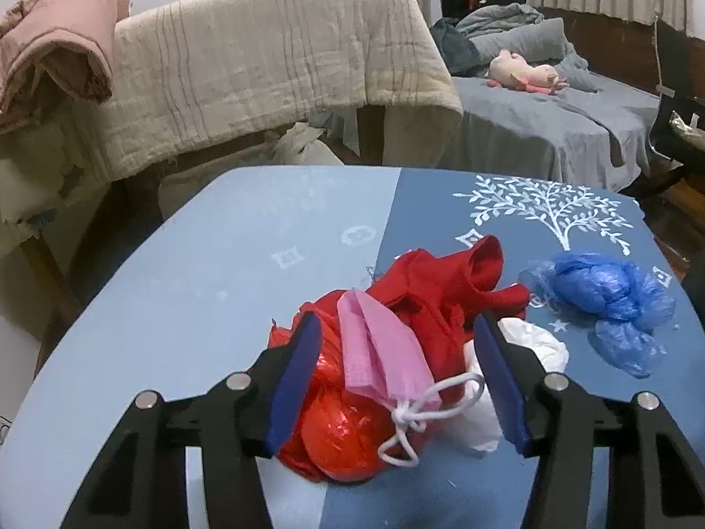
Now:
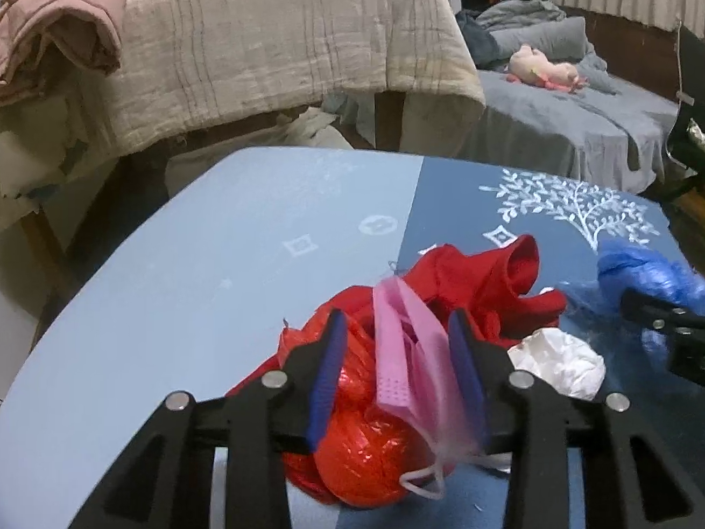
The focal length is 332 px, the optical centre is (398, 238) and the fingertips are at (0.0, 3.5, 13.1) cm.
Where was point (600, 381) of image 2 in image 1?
[563, 364]
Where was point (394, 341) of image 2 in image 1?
[357, 336]
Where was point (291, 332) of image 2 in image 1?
[280, 330]
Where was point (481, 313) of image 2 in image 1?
[447, 308]
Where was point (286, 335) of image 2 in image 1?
[274, 332]
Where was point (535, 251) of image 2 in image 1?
[499, 251]
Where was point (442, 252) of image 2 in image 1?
[413, 256]
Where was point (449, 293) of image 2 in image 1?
[419, 292]
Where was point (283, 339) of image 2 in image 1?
[272, 335]
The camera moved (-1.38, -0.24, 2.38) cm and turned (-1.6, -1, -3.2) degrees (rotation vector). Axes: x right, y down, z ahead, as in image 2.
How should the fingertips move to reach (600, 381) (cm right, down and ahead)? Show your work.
Match in image 1: (563, 364)
Lens distortion: too large to triangulate
Depth by eye ≈ 13.9 cm
Right of the camera ≈ 10.7 cm
Down from the camera ≈ 7.5 cm
From the fingertips = (right, down, depth) − fingertips = (10.7, 7.5, 13.9) − (0.0, 3.5, 13.1) = (10.7, 4.0, 0.8) cm
Is that point where the fingertips would close? no
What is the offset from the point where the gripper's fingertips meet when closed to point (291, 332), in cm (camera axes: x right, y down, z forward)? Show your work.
Match in image 1: (280, 330)
Lens distortion: small
Without the rotation = (280, 330) rotated by (1.6, 1, 3.2) degrees = (283, 313)
Disparity in y = 313 − 332 = -19 px
Pixels from centre = 313 − 238 = 75 px
Depth = (focal length × move down − pixels from centre × move ahead) ÷ disparity = (332 × (-0.24) − 75 × 2.38) ÷ (-19) = (-79.68 − 178.5) ÷ (-19) = -258.18 ÷ (-19) = 13.6 cm
Right of the camera ≈ -4.7 cm
Down from the camera ≈ 4.1 cm
From the fingertips = (right, down, depth) − fingertips = (-4.7, 4.1, 13.6) − (0.0, 3.5, 13.1) = (-4.7, 0.6, 0.5) cm
Is that point where the fingertips would close? maybe
